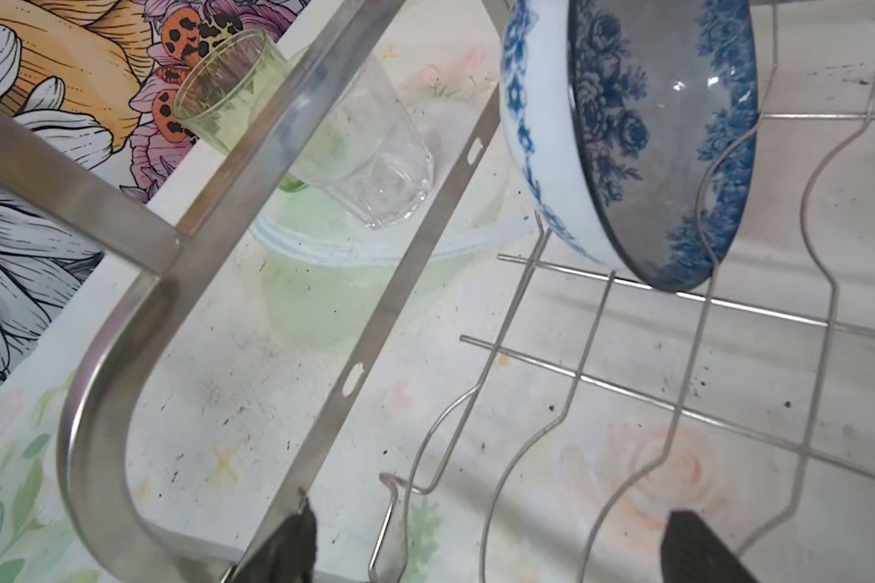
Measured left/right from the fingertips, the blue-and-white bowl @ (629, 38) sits 5.6 centimetres to the right.
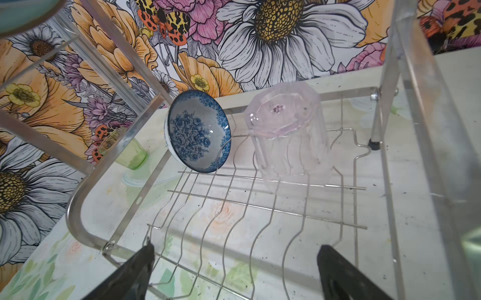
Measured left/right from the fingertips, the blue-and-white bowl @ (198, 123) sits 6.4 centimetres to the left.
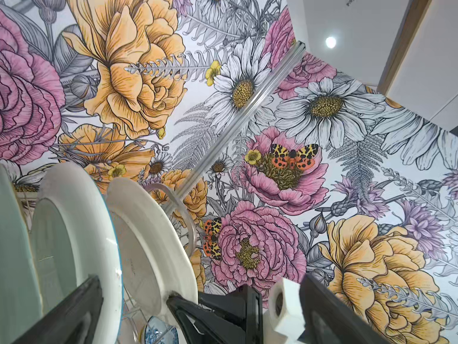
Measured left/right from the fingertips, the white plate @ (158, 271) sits 4.3 centimetres to the left.
